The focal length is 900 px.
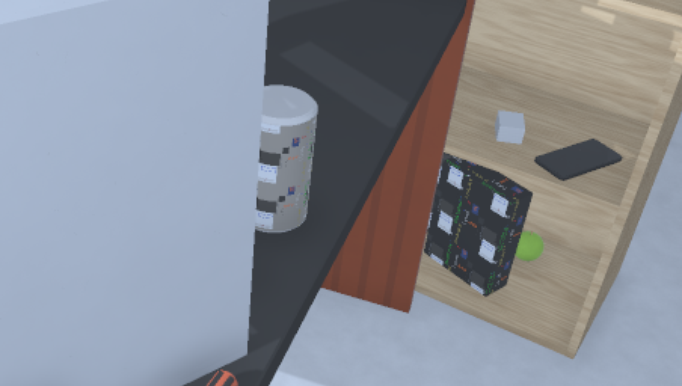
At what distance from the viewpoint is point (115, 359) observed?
598 millimetres

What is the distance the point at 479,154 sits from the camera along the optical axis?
1.53 metres

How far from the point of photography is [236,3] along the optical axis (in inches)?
20.26

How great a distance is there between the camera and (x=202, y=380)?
66.8cm

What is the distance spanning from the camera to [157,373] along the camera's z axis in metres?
0.64

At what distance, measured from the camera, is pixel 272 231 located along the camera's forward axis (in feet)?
2.69

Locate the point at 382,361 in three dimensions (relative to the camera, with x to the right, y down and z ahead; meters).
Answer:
(0.072, 0.294, 1.571)

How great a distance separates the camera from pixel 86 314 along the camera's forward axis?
0.56 meters

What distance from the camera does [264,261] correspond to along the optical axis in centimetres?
79.2
